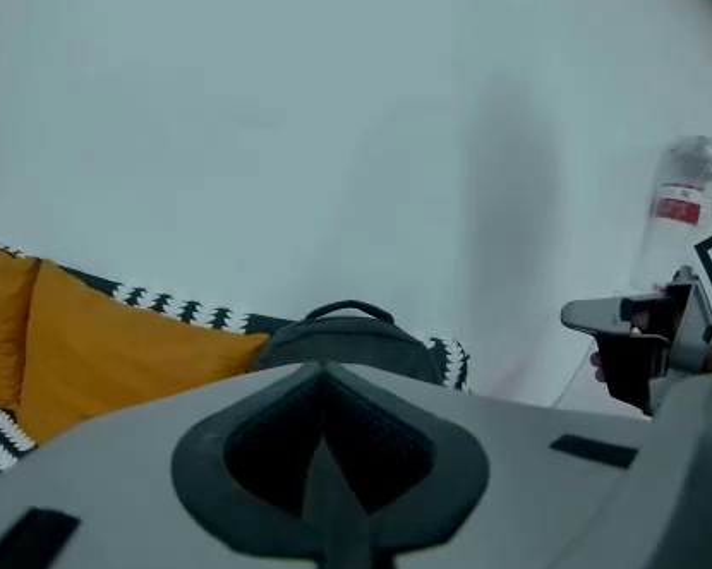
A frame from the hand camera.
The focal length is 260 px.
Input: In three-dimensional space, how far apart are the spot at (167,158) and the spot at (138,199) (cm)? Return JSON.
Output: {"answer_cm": 11.1}
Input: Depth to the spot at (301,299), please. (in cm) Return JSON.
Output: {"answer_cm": 52.5}
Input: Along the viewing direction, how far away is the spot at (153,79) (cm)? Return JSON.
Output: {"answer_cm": 30.6}
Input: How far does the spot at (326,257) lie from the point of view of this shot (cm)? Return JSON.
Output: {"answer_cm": 49.8}
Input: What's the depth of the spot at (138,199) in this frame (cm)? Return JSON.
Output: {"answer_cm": 39.4}
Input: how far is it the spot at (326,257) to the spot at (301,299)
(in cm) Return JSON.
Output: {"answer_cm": 10.3}
